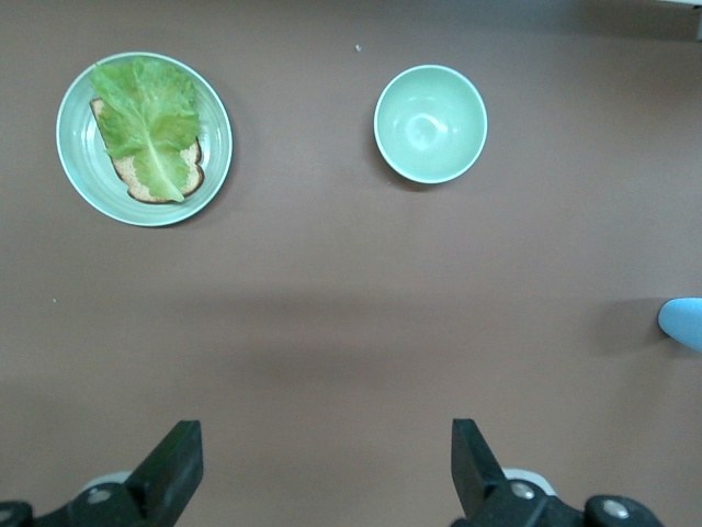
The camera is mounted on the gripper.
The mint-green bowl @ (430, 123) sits 0.448 m from the gripper's fingertips.
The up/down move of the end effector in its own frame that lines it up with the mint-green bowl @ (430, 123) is 0.209 m up.
